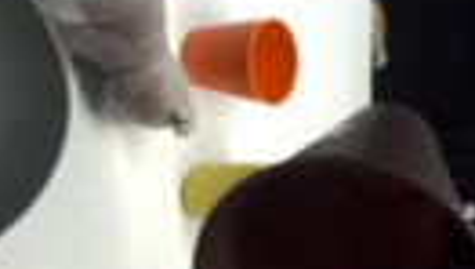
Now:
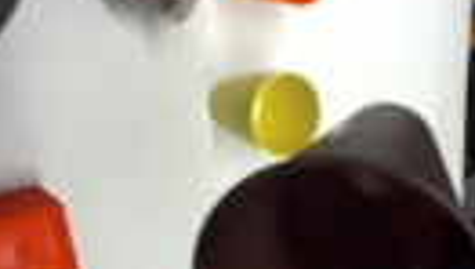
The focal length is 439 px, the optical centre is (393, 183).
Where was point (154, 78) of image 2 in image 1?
[134, 182]
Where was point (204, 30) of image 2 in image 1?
hidden
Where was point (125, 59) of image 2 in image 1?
[108, 170]
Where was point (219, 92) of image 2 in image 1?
[192, 184]
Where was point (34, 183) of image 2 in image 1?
out of view
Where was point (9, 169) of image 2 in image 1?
out of view
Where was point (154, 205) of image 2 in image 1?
out of view
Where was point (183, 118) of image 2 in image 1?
[160, 214]
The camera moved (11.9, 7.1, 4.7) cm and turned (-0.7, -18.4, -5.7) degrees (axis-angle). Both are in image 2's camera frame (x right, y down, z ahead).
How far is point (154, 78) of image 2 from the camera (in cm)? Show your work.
Match in image 1: (134, 182)
Lens distortion: small
Corrected for the turn = (134, 182) rotated by (0.7, 18.4, 5.7) degrees = (300, 161)
Disparity in x = 300 − 154 = 146 px
Pixels from centre = 300 − 393 = -93 px
Depth = (focal length × move right − pixels from centre × move ahead) / disparity = (439 × 11.9 − (-93) × 4.7) / 146 = (5224.1 − (-437.1)) / 146 = 5661.2 / 146 = 38.8 cm
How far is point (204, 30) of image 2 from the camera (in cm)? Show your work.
Match in image 1: hidden, so can't triangulate
Depth ≈ 41.1 cm
